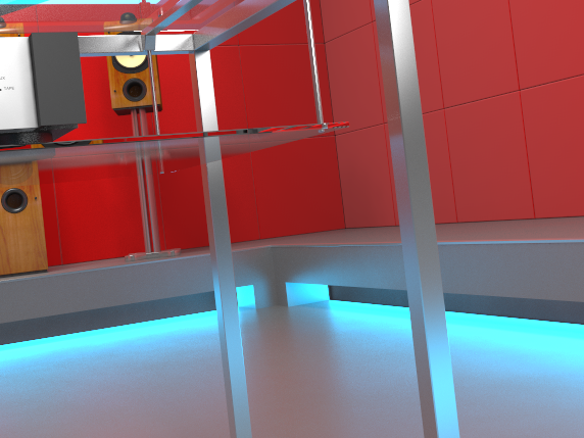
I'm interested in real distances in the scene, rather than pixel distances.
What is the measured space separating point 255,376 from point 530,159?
66.7 inches

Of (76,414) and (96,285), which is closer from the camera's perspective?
(76,414)

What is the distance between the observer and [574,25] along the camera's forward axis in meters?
3.18

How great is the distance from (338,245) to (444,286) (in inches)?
25.0

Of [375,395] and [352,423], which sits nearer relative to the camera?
[352,423]

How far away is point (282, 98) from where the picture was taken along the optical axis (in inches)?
185

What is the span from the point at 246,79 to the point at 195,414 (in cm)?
293

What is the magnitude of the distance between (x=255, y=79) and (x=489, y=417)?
325cm

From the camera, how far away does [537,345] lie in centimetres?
223

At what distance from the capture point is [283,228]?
4.68m

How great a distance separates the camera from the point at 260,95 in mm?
4645

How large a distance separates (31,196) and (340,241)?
124 cm

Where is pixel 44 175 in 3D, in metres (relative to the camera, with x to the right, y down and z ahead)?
(-0.29, -0.05, 1.05)

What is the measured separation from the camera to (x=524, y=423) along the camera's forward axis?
154 centimetres

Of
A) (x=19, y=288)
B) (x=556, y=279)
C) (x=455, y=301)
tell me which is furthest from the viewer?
(x=19, y=288)

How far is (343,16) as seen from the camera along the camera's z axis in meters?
4.61

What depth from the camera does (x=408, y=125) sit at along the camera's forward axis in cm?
85

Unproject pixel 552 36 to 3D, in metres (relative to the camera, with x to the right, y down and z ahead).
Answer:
(0.95, -0.67, 3.28)

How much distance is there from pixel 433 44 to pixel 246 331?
5.32 feet

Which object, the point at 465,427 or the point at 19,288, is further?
the point at 19,288

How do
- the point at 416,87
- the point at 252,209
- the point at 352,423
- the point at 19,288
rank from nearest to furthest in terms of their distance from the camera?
1. the point at 416,87
2. the point at 352,423
3. the point at 19,288
4. the point at 252,209

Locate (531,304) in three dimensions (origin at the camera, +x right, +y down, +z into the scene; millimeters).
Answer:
(698, 249, 2654)

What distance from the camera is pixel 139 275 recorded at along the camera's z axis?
353 centimetres
